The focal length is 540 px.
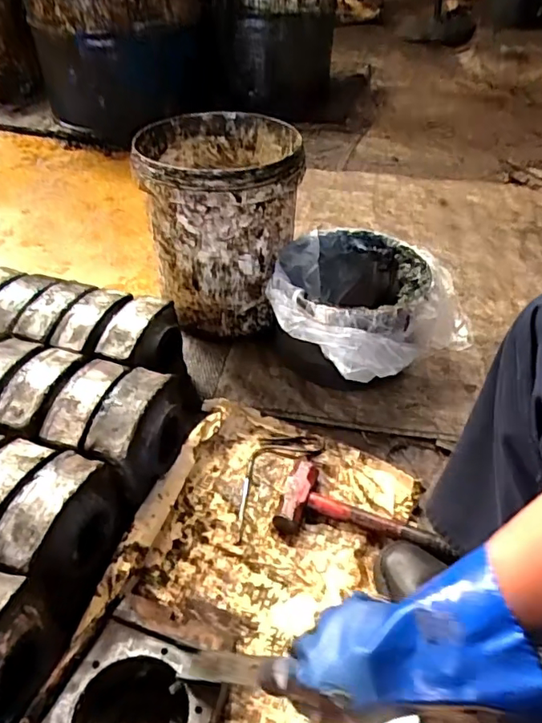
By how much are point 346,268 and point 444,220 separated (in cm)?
41.9

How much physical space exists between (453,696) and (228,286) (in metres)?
0.73

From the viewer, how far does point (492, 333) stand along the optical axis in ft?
3.56

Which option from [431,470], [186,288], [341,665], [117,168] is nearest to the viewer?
[341,665]

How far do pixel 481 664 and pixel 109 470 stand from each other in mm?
487

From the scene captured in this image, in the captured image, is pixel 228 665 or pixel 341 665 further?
pixel 228 665

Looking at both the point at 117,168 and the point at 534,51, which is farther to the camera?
the point at 534,51

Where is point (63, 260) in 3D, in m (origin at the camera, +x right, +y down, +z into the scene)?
(-0.468, -0.229, 1.226)

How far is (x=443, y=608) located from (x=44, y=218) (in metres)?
1.30

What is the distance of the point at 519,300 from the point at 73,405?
87.6cm

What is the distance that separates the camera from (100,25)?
145.9 cm

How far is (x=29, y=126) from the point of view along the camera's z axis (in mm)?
1666

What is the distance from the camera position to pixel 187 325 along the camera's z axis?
1.05 metres

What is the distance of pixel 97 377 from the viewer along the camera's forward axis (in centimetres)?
76.9

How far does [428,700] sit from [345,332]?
54.1 centimetres

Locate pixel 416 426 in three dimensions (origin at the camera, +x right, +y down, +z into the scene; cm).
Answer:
(24.7, 11.1, 92.1)

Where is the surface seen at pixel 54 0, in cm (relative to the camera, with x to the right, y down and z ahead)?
(-56.4, -94.0, 141.2)

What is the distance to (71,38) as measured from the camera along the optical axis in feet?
4.89

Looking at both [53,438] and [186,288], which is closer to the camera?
[53,438]

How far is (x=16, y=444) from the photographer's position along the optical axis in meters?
0.69

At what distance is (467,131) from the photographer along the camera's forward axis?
158.6 centimetres

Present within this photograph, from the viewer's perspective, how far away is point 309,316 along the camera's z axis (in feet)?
2.82

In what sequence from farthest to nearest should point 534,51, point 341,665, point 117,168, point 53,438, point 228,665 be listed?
point 534,51
point 117,168
point 53,438
point 228,665
point 341,665
